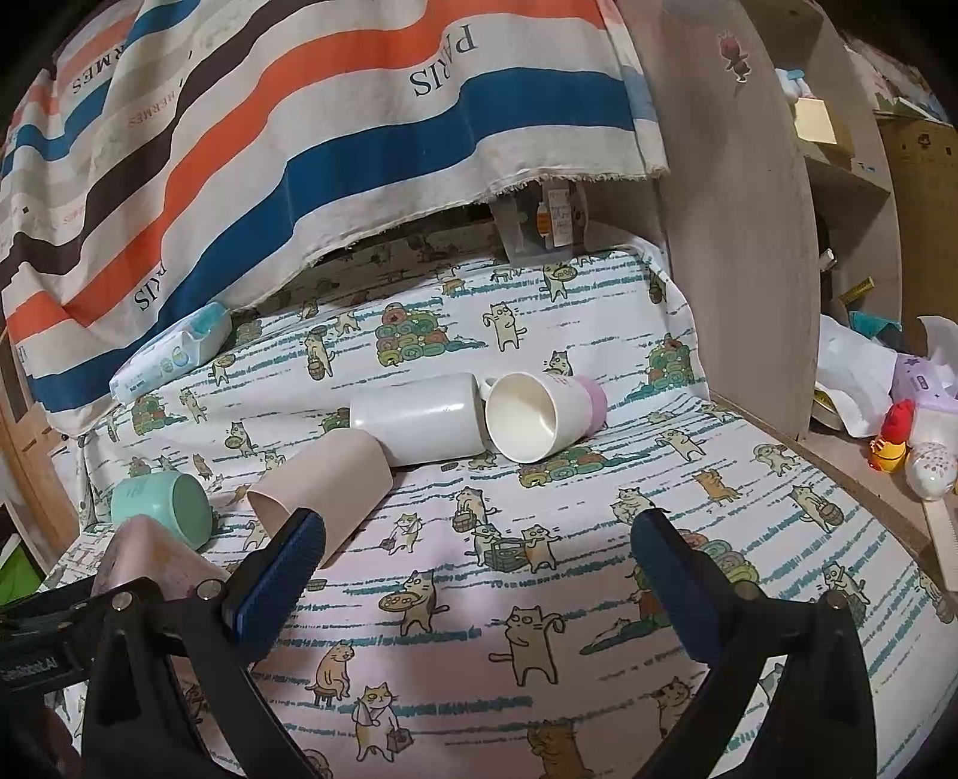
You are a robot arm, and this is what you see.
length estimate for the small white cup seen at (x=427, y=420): 10.2 centimetres
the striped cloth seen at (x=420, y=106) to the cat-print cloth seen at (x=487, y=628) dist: 46.1 centimetres
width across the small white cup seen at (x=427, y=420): 7.2 centimetres
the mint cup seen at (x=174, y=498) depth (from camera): 23.9 centimetres
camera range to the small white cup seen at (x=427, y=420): 30.7 centimetres
